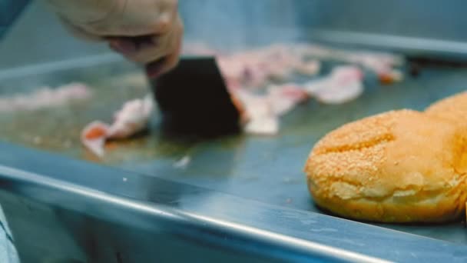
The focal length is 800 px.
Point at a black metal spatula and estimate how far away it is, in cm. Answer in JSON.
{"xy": [195, 99], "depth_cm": 103.8}
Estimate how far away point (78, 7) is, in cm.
72.5
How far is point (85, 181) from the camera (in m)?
0.73
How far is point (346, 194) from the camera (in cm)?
70.6
